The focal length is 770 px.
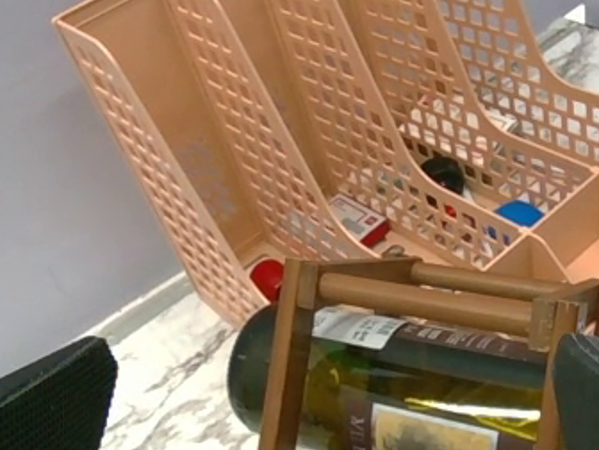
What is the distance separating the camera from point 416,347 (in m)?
0.35

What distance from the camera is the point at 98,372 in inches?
5.63

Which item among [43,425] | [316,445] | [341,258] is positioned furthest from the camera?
[341,258]

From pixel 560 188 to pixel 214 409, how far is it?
12.69 inches

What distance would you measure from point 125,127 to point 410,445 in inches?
12.69

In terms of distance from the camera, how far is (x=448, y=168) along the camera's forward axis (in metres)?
0.68

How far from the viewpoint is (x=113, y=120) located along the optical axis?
1.885ft

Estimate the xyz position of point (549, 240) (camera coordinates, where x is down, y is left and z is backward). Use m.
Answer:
(0.011, -0.182, -0.544)

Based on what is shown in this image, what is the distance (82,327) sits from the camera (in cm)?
71.3

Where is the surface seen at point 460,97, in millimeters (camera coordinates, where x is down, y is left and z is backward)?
(-107, -137, -646)

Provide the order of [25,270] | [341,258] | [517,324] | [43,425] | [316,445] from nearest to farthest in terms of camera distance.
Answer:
[43,425] < [517,324] < [316,445] < [341,258] < [25,270]

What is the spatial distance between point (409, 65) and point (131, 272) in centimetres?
31.1

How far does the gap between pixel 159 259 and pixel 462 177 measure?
0.947ft

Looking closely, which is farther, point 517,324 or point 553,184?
point 553,184

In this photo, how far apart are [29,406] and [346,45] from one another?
493mm

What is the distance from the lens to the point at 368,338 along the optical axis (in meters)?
0.37

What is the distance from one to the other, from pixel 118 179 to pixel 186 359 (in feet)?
0.53

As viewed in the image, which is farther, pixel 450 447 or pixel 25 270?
pixel 25 270

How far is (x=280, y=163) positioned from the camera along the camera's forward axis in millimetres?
594

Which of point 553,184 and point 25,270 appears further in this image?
point 25,270

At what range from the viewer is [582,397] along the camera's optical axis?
128mm

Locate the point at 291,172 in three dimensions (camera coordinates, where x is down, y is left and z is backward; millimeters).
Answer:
(-39, 4, -583)

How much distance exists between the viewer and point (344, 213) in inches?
27.79
